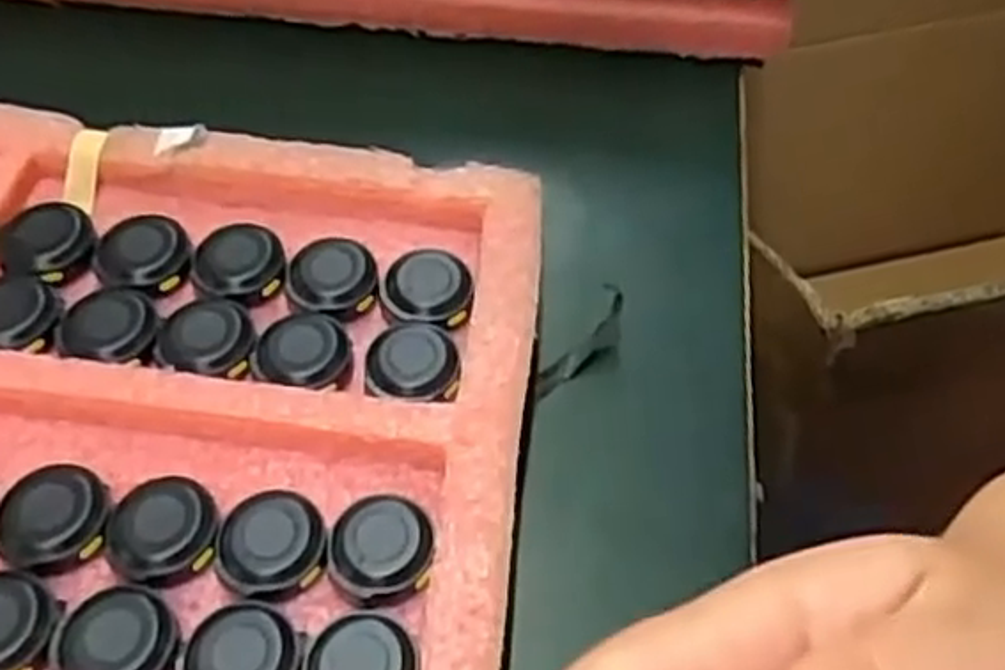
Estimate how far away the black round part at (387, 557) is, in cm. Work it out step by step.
Endpoints: (382, 494), (382, 606)
Physical size: about 3.1 cm
Apparent size = 606 - 494 = 112 px
Focal length: about 1140 px
Distance from the camera = focal length * physical size / apparent size = 1140 * 3.1 / 112 = 31.6 cm
